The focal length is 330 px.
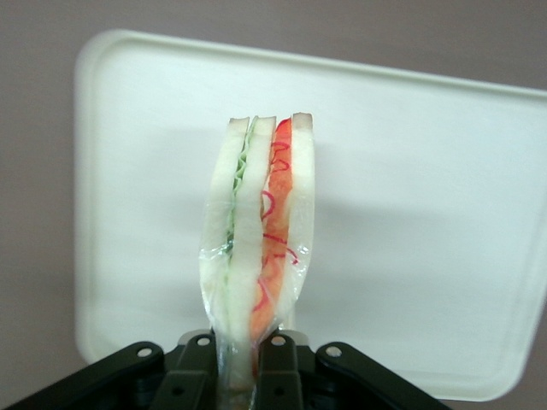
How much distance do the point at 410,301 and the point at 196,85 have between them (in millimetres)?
245

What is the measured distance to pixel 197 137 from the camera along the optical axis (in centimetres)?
24.6

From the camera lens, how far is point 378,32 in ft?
0.773

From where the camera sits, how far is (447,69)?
242mm

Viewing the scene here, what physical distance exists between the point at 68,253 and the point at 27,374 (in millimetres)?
120

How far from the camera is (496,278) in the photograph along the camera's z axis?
0.280 meters

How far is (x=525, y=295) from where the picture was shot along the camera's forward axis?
0.285m

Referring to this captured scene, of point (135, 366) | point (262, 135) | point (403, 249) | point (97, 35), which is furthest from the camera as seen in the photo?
point (403, 249)

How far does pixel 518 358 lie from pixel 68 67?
0.441 m

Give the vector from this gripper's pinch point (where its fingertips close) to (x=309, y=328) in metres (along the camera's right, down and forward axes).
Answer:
(0.041, 0.050, 0.121)

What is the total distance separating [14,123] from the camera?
9.51 inches

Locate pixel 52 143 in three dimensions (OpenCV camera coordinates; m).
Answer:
(-0.167, -0.049, 0.246)

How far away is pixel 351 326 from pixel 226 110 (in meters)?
0.206

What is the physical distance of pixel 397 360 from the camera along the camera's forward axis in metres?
0.295

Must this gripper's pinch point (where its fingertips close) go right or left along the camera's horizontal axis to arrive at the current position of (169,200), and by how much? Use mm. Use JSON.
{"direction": "left", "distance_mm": 70}

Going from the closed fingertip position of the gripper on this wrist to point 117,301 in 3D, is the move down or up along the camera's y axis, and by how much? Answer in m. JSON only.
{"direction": "down", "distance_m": 0.024}

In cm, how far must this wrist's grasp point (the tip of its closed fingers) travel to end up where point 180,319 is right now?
13.9

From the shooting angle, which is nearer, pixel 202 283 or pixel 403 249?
pixel 202 283

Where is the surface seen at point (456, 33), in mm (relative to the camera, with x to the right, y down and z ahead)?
(130, -127, 237)

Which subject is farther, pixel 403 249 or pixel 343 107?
pixel 403 249

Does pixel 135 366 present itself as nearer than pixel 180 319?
Yes

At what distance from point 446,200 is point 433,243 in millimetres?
37

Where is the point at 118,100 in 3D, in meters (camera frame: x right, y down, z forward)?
(-0.114, -0.079, 0.238)

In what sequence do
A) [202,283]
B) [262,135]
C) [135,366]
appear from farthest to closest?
[262,135] > [202,283] > [135,366]

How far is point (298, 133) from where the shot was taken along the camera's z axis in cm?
15.5

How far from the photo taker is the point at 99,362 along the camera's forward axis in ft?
0.336

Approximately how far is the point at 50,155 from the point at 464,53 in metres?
0.316
